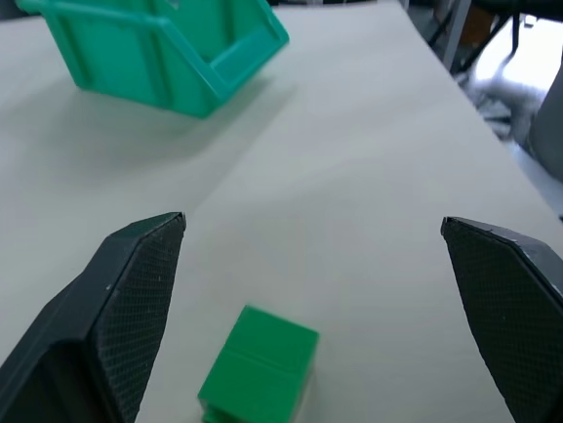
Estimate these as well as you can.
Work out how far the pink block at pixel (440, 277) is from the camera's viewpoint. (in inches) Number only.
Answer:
No pink block visible
Which has the larger depth value, point (129, 282) or point (258, 169)?
Answer:
point (258, 169)
How far does the camera sit from point (443, 80), in inches? Number only.
Answer:
14
At what distance from the camera does the green block appear, in inches? Number only.
Answer:
5
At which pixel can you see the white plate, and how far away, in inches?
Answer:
No white plate in view
